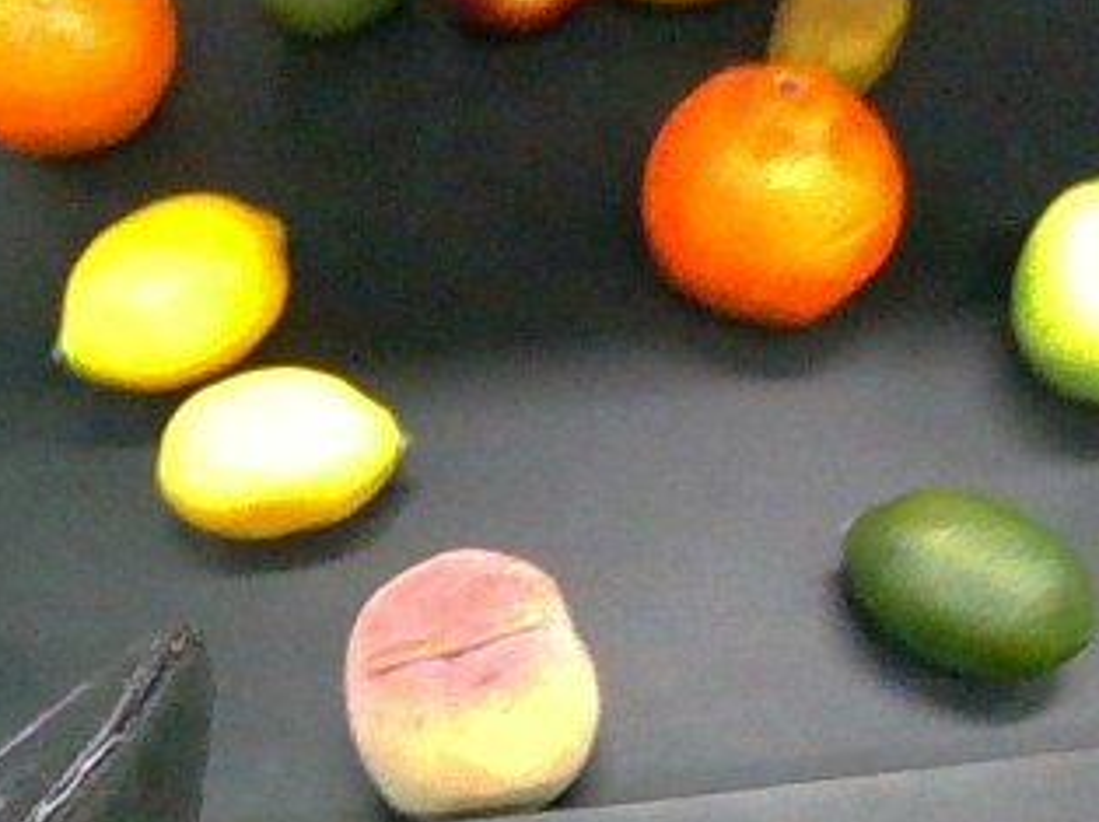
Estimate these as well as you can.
Can you confirm whether the green avocado is wider than 20 mm? Yes
Tell me: right or left, which way does the green avocado have to move to be centred across the width of the photo? Left
